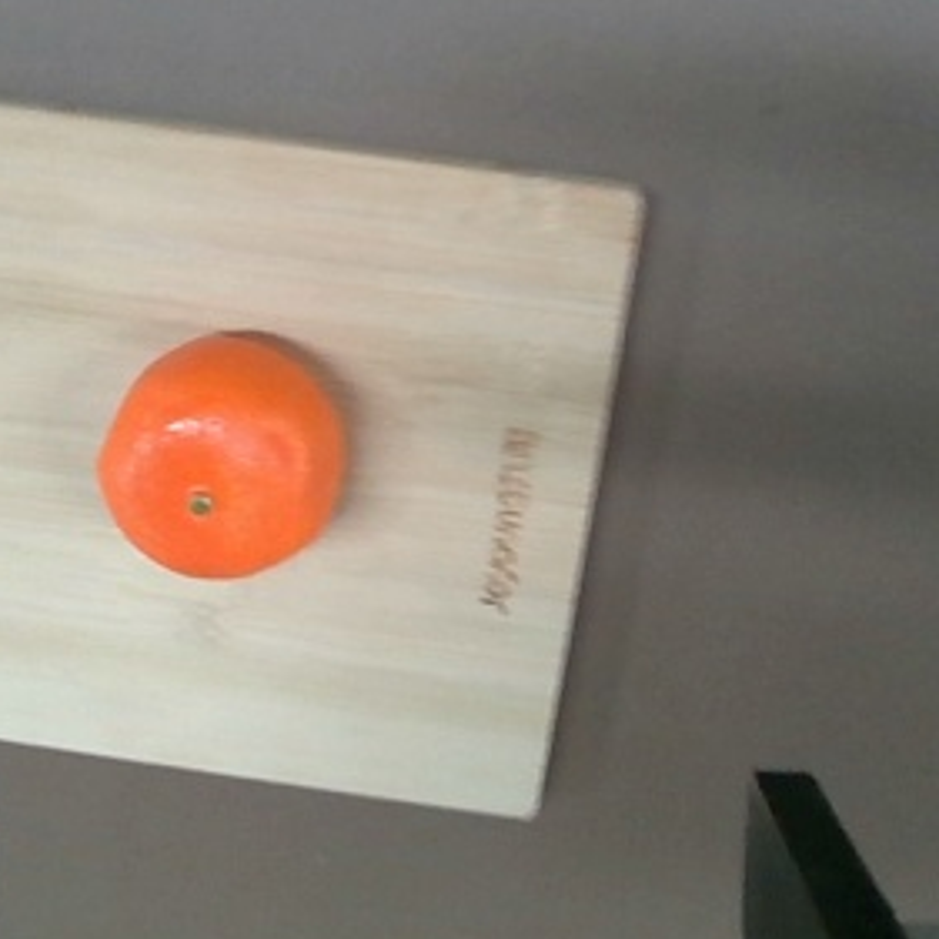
Input: To fill a windowsill from end to end, which would you need a smaller number of, the wooden cutting board near 25,252 or the orange near 225,446?
Output: The wooden cutting board.
Input: For a product photo, which of the wooden cutting board near 25,252 or the orange near 225,446 would need the bigger light tent?
Output: The wooden cutting board.
